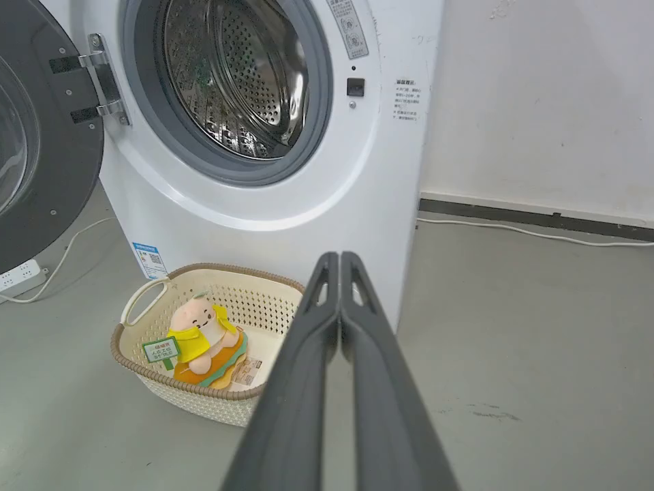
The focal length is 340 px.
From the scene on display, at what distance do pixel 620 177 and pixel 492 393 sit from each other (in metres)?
0.70

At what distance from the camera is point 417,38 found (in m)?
0.36

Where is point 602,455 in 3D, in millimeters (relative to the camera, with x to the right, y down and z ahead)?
(434, 331, 503)

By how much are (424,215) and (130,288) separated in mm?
864

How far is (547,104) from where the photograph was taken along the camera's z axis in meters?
0.81

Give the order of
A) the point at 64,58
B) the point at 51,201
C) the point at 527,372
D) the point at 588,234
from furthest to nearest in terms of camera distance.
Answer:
the point at 588,234 → the point at 527,372 → the point at 51,201 → the point at 64,58

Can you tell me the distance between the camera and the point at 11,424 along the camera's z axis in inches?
22.62

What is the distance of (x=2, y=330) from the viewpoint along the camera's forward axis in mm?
754

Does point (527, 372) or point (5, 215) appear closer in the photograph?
point (5, 215)

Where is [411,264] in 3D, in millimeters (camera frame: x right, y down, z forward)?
(224, 49, 894)

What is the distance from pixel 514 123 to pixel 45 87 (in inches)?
38.63

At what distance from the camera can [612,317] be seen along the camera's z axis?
71.8 centimetres

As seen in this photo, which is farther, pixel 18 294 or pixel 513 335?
pixel 18 294

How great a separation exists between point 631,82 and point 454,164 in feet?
1.42

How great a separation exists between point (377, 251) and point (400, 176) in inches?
5.44

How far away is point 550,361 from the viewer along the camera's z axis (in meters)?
0.64

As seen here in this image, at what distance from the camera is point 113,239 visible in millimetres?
1034

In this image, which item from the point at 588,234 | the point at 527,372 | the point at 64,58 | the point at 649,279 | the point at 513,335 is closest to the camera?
the point at 64,58

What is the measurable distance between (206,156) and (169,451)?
49.5 cm

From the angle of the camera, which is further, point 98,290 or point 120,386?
point 98,290

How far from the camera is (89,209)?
118.8cm

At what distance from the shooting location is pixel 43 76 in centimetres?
45.9

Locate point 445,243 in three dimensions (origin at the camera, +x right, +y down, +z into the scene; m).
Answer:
(0.339, -0.006, 0.959)
